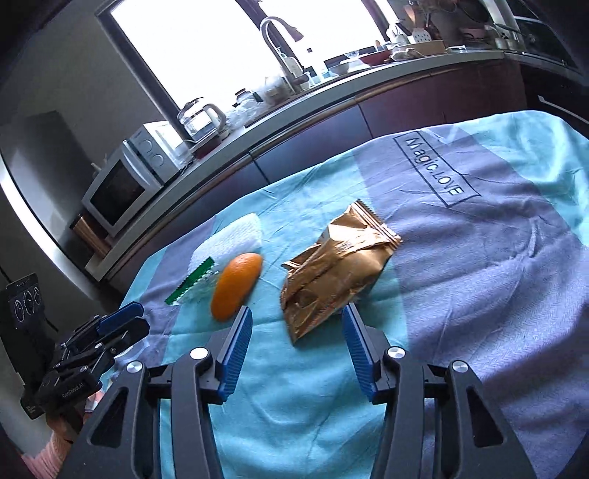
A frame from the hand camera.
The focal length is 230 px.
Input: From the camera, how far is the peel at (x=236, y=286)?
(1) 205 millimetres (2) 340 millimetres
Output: 1
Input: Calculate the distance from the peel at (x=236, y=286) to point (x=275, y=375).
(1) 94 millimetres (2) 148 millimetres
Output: 1
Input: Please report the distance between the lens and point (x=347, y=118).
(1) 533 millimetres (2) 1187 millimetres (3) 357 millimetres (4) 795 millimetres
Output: 1
